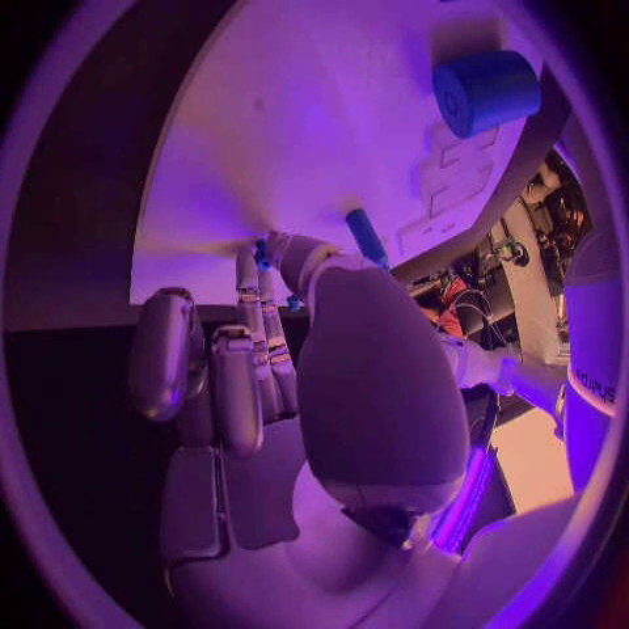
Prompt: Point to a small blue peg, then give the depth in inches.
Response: 366,236, 4.6 inches

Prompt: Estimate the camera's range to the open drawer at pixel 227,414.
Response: I don't see any open drawer in this image.

